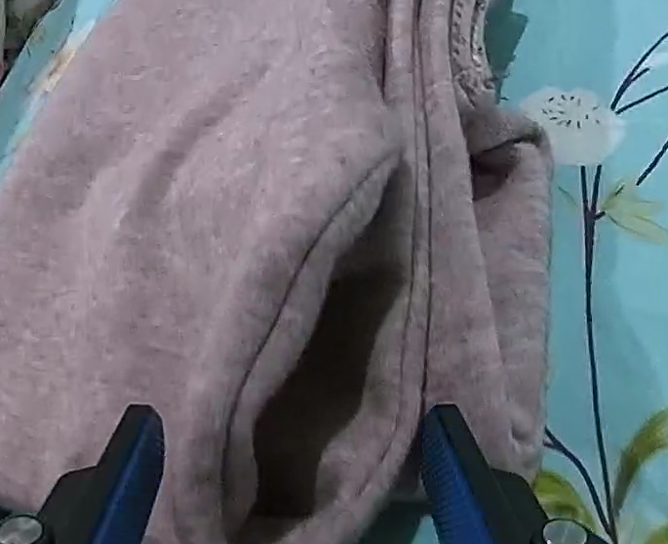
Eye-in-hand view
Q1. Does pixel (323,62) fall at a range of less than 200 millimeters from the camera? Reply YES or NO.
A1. YES

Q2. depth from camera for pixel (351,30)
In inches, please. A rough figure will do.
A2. about 5 inches

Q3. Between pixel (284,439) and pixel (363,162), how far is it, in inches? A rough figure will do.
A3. about 2 inches

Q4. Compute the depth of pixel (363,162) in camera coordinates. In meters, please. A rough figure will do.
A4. about 0.11 meters

